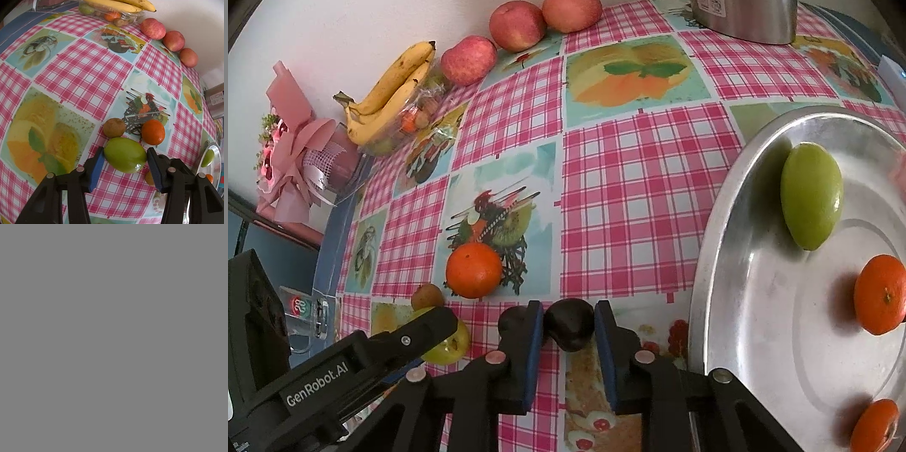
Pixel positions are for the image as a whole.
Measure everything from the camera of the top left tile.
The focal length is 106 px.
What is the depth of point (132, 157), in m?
0.102
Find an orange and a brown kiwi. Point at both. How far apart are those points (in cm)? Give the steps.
Orange: pixel (153, 132), depth ≈ 13.3 cm
Brown kiwi: pixel (114, 127), depth ≈ 12.0 cm
Gap across the image ≈ 4.9 cm
Depth gap = 13.3 − 12.0 = 1.3 cm
Total distance = √(gap across the image² + depth gap²) = √(4.9² + 1.3²) = 5.1 cm
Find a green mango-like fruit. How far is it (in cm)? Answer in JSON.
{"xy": [125, 155], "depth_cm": 10.2}
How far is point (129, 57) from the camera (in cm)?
18.0
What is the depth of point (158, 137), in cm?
13.5
